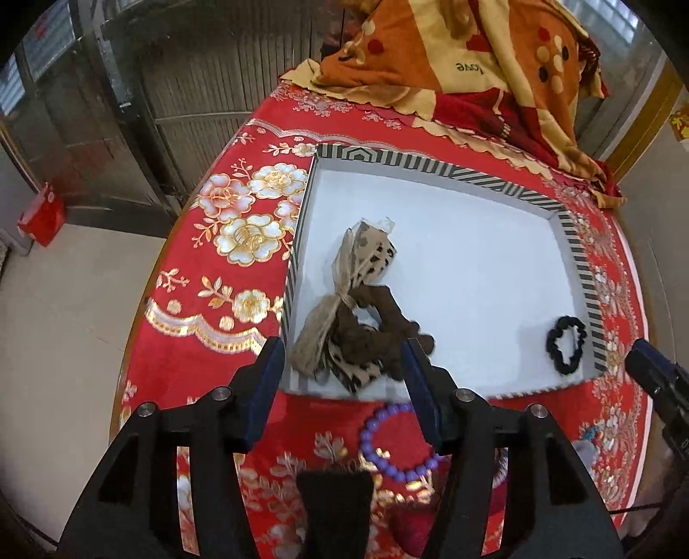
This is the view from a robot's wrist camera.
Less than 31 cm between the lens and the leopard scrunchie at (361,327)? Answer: yes
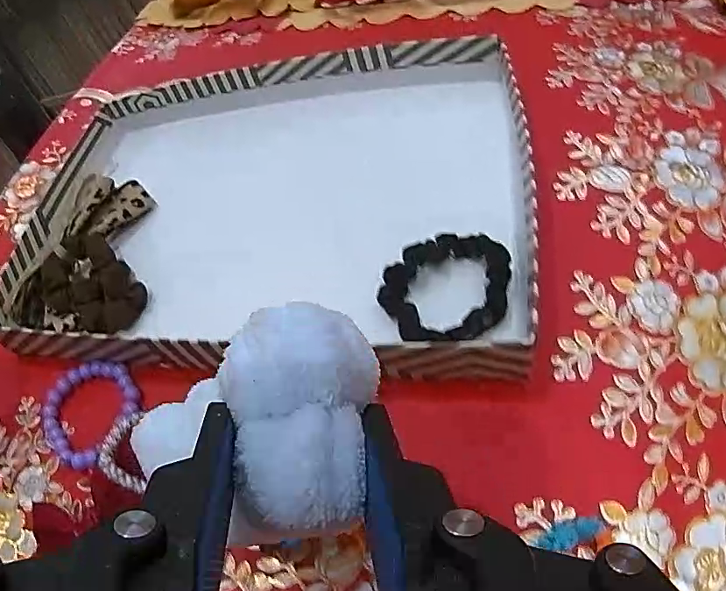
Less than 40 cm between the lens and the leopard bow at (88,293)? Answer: yes
